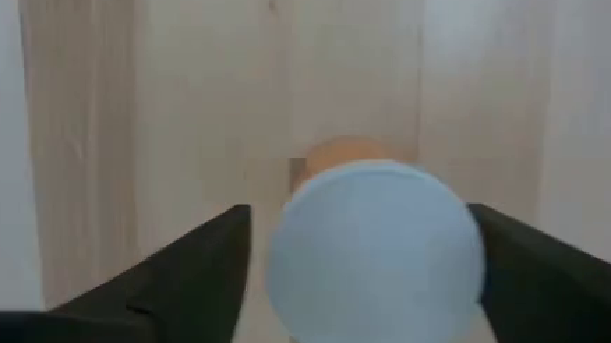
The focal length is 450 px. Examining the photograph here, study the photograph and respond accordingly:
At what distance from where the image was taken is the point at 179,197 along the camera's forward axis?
16.1cm

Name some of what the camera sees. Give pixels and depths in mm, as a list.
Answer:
- cap (377,255): 92 mm

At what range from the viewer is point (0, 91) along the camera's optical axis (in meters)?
0.153

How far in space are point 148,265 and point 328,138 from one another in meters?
0.092

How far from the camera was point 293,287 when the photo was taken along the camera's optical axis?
0.306 feet

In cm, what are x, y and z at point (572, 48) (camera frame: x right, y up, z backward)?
(9.1, 4.2, -15.1)

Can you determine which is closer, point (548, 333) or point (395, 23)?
point (548, 333)

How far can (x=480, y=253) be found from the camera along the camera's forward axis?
0.094 m

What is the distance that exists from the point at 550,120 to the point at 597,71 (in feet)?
0.075

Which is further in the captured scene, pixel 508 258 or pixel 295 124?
pixel 295 124

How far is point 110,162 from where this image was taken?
0.158 metres

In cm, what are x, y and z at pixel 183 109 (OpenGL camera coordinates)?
(-4.1, 2.1, -15.5)

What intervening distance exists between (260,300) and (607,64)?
5.80 inches

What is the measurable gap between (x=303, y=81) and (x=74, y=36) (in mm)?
78

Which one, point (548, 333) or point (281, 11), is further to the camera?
point (281, 11)

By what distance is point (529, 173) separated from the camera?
0.159m

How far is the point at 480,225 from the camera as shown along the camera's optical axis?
0.313 ft

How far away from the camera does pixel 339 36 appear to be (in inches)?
5.90
